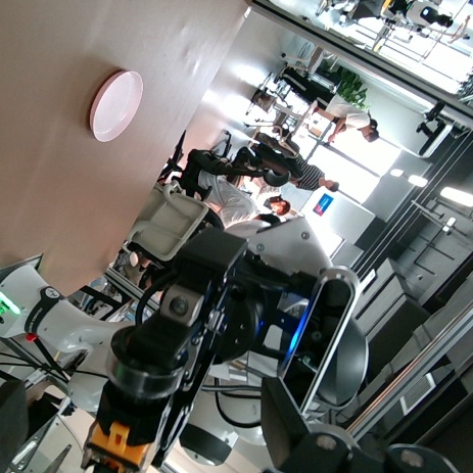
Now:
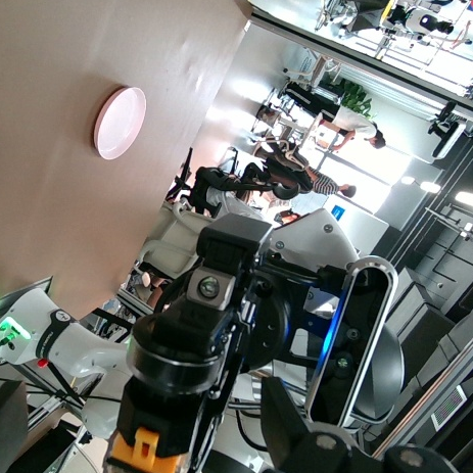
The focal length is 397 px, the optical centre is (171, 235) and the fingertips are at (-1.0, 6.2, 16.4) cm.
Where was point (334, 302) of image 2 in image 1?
[304, 305]
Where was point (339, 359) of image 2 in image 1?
[303, 356]
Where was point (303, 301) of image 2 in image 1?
[278, 301]
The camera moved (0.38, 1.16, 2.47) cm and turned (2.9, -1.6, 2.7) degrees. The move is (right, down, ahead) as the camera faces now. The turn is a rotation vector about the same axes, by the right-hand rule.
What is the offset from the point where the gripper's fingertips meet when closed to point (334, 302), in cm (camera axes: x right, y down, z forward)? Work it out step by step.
Match in image 1: (304, 305)
Lens distortion: small, but there's too little parallax to triangulate reliably
Estimated depth ≈ 25.3 cm
Right of the camera = (x − centre x) × depth ÷ focal length = (334 − 171) × 25.3 ÷ 397 = 10.4 cm
Down from the camera = (y − centre y) × depth ÷ focal length = (302 − 235) × 25.3 ÷ 397 = 4.3 cm
From the fingertips = (right, down, depth) − fingertips = (10.4, 4.3, 25.3) − (-1.0, 6.2, 16.4) = (11.4, -1.9, 8.9) cm
Would the fingertips close on that exact spot? no
